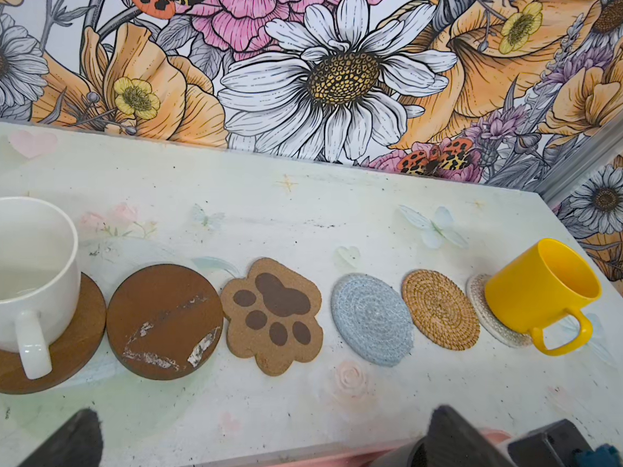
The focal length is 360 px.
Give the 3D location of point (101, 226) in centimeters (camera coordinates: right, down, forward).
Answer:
(-23.3, -0.7, 37.6)

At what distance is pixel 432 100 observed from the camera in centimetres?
60.2

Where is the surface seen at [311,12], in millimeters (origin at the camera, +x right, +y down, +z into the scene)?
(-3, -256, 447)

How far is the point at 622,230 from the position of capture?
30.08 inches

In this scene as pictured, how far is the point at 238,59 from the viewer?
465 millimetres

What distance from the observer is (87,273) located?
13.40 inches

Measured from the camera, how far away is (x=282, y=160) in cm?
57.1

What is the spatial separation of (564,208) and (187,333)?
84.3 centimetres

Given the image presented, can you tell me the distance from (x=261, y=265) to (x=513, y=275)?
0.32 meters

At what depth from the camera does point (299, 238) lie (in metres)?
0.48

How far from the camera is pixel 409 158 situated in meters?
0.69

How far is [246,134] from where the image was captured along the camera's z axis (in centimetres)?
55.5

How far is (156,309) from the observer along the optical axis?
1.100 ft

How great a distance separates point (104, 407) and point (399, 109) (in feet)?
1.78

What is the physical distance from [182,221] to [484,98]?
51.7cm

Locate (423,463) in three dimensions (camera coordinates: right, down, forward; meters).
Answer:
(0.073, 0.144, 0.260)

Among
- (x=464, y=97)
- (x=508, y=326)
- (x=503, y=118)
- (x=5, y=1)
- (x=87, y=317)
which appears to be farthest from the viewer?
(x=503, y=118)

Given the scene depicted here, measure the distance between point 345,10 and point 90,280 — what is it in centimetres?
41.5

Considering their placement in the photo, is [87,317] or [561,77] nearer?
[87,317]

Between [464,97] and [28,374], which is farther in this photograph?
[464,97]

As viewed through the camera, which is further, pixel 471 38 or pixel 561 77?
pixel 561 77

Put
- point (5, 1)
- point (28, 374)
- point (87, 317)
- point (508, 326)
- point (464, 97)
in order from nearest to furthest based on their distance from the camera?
point (28, 374) → point (87, 317) → point (5, 1) → point (508, 326) → point (464, 97)

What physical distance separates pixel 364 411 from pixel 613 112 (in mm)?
718
